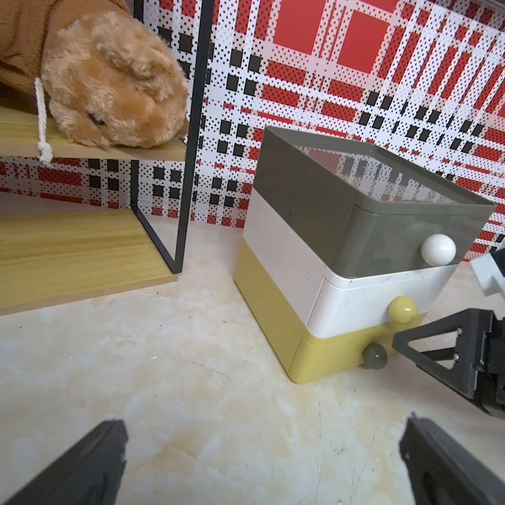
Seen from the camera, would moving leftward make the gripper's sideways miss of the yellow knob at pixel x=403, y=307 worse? yes
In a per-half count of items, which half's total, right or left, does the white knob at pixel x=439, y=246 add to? right
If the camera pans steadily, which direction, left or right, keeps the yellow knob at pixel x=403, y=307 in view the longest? right
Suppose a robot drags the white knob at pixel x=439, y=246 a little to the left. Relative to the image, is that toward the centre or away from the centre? toward the centre
